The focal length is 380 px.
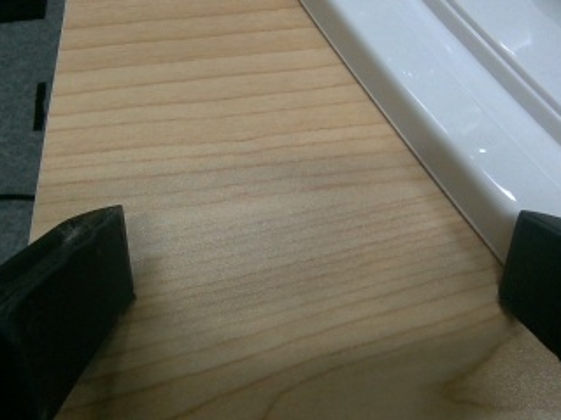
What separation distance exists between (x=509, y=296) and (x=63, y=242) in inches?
3.85

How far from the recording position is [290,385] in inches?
3.43

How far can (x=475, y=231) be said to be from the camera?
104mm

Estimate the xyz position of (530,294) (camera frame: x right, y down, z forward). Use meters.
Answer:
(0.049, 0.017, 0.075)

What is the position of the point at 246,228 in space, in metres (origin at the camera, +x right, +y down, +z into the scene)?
(-0.009, 0.005, 0.103)

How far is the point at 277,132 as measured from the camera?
0.116m

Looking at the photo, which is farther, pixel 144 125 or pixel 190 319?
pixel 144 125

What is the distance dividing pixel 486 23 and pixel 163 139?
0.389 feet

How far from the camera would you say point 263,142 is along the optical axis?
0.115m

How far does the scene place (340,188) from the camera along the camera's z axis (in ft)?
0.356

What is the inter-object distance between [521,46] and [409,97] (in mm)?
53

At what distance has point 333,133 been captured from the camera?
116 mm

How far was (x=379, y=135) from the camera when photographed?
0.382 feet

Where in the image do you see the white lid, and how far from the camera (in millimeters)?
(470, 112), 110 millimeters

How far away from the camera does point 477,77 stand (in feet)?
0.388

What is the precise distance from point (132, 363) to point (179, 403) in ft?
0.048

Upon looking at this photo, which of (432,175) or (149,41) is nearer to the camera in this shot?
(432,175)

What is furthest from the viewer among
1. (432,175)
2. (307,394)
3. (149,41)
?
(149,41)
